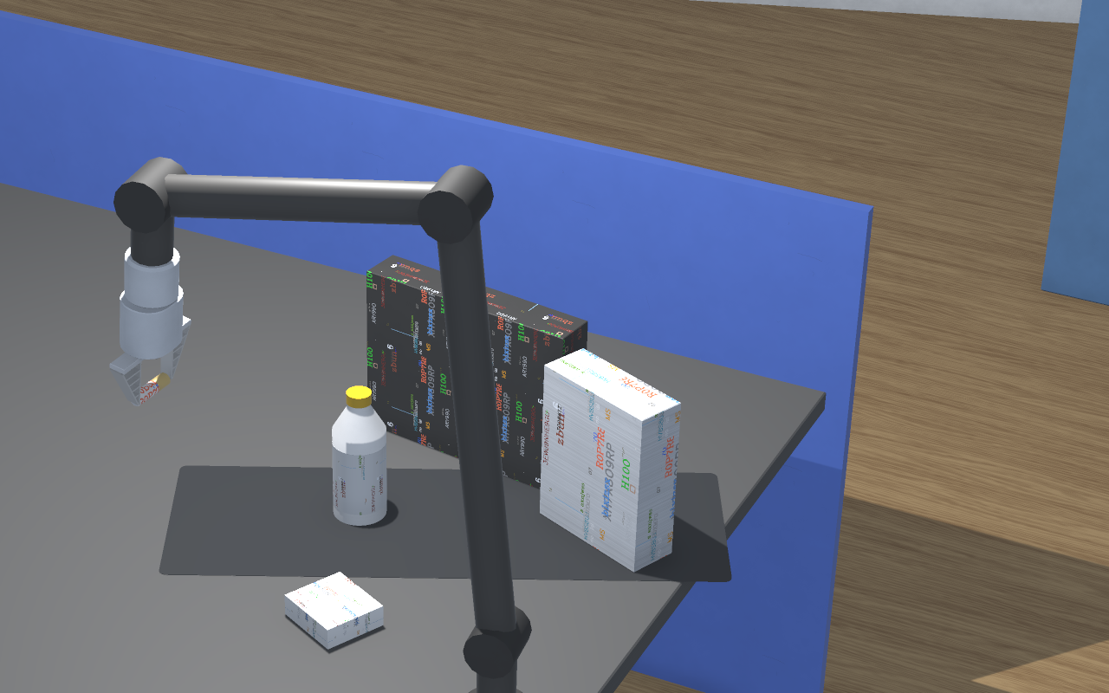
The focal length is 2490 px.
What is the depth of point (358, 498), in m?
2.938
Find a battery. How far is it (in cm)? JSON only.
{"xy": [153, 387], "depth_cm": 255.7}
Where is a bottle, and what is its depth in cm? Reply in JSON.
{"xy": [359, 461], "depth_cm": 291.3}
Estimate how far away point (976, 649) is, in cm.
379.5
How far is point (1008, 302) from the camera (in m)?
4.773
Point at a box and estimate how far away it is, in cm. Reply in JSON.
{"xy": [333, 610], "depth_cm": 276.1}
